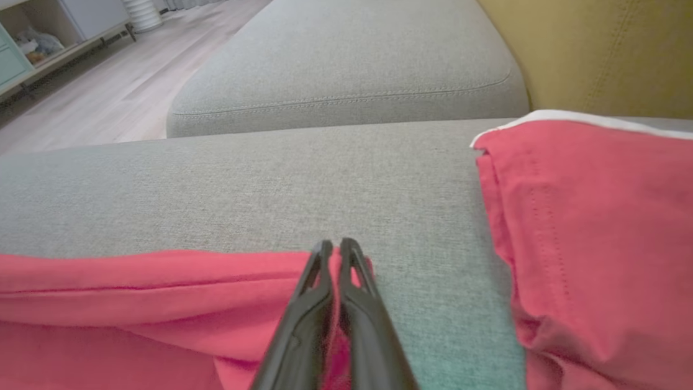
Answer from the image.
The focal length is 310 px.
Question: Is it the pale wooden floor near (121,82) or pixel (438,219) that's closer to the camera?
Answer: Pixel (438,219)

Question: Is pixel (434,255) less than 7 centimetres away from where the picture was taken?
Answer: No

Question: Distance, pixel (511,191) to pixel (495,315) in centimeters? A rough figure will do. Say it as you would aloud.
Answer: Five centimetres

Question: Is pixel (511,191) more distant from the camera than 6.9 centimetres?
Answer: Yes

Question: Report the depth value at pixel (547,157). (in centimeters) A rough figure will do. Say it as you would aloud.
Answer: Fourteen centimetres

